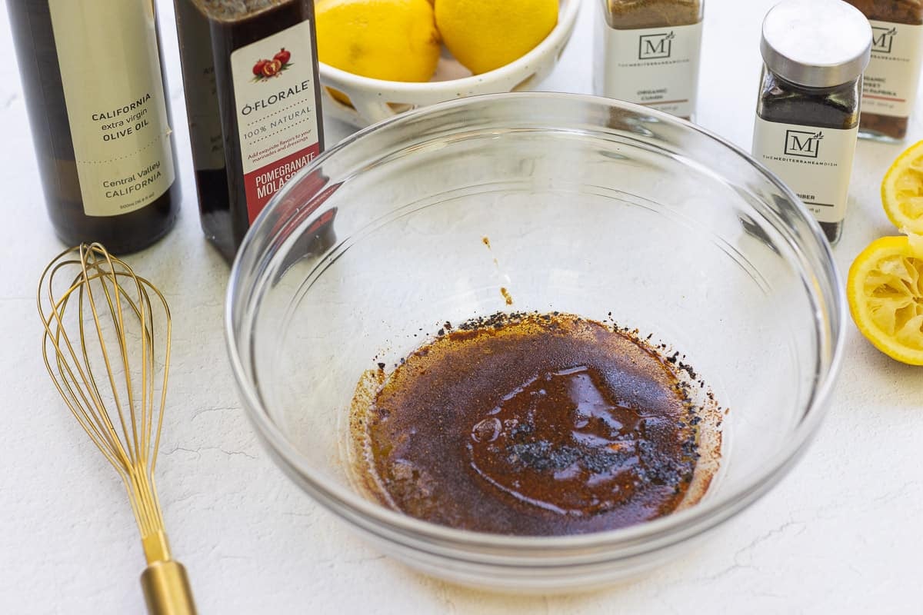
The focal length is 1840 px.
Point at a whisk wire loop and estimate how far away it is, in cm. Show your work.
Pixel: (96, 348)
Edges: (79, 246), (162, 553)
Size in pixels = sqrt((162 - 79)^2 + (553 - 246)^2) = 318 px
Physical size ≈ 12.2 cm
Distance = focal length * physical size / size in pixels = 1840 * 12.2 / 318 = 70.6 cm
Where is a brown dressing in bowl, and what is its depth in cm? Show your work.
Pixel: (529, 428)
Edges: (354, 430), (698, 428)
Size in pixels = sqrt((698 - 354)^2 + (430 - 428)^2) = 344 px
Physical size ≈ 12.3 cm
Distance = focal length * physical size / size in pixels = 1840 * 12.3 / 344 = 65.8 cm
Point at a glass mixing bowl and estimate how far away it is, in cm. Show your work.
Pixel: (549, 254)
Edges: (231, 300), (840, 296)
Size in pixels = sqrt((840 - 231)^2 + (300 - 296)^2) = 609 px
Physical size ≈ 23.6 cm
Distance = focal length * physical size / size in pixels = 1840 * 23.6 / 609 = 71.3 cm
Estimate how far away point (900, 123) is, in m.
0.802
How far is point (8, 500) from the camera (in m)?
0.671
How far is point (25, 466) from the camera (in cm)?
68.2
